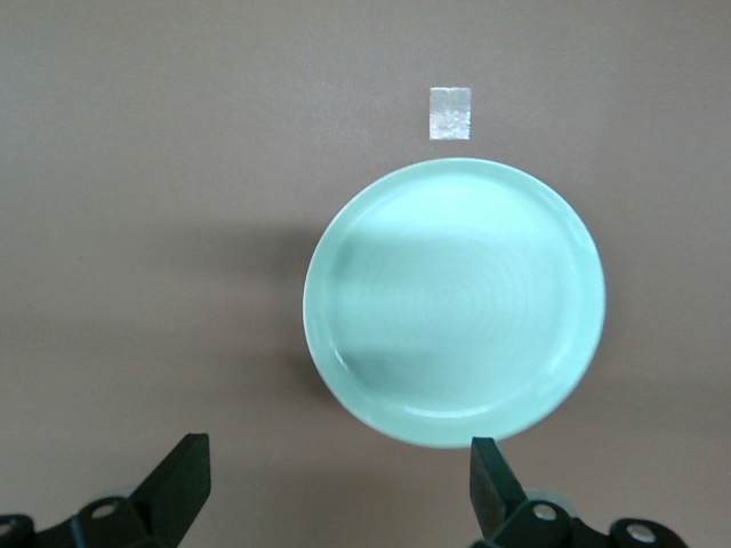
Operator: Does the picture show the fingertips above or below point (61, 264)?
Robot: Below
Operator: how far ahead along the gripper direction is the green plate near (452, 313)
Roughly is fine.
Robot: 13 cm
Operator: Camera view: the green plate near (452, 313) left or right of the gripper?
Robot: Right
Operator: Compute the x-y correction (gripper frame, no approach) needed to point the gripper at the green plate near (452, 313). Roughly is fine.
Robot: Right 6 cm, up 3 cm
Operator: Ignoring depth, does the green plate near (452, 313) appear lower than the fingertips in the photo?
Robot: No
